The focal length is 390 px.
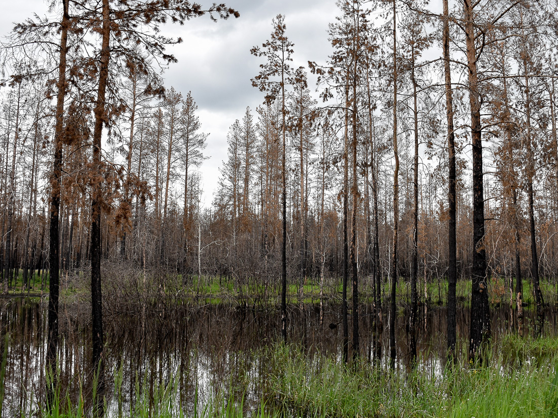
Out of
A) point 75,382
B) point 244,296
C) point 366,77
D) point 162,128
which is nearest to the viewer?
point 75,382

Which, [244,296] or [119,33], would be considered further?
[244,296]

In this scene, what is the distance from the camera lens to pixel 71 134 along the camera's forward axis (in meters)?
9.06

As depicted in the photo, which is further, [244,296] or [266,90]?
[244,296]

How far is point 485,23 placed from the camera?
832 cm

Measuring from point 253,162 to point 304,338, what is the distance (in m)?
22.3

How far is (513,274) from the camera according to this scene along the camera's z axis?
127ft

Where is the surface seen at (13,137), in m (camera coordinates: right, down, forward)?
(-19.39, -5.28, 29.89)

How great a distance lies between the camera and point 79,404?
3.70 m

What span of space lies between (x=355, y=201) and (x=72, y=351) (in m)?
10.8

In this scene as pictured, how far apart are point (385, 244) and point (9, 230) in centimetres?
3071

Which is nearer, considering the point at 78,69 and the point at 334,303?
the point at 78,69

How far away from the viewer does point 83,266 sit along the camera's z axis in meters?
21.1

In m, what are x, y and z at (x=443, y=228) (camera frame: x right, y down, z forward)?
(17.99, 2.09, 40.80)

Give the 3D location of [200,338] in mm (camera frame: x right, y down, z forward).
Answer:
(-2880, 4849, 14657)

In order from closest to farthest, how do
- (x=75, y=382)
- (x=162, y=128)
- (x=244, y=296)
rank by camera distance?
(x=75, y=382) < (x=244, y=296) < (x=162, y=128)

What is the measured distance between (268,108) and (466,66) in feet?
69.3

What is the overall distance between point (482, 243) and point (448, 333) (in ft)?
11.2

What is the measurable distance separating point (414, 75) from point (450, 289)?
6652 mm

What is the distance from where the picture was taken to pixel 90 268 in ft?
57.7

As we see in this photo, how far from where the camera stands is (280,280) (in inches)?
930

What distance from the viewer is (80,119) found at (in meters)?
9.19

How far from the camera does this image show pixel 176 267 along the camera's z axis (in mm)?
25188
